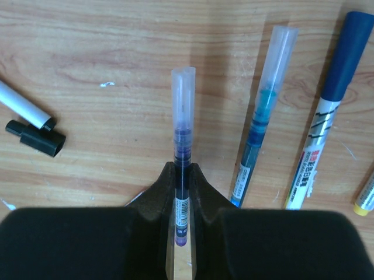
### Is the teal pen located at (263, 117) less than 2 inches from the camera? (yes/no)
no

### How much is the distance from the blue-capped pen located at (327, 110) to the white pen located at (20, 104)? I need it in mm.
178 millimetres

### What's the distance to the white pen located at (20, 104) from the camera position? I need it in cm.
13.7 centimetres

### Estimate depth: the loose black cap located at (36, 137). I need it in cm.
14.6 centimetres

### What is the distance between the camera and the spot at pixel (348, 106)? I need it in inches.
5.2 inches

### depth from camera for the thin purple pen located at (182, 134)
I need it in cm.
11.9 centimetres

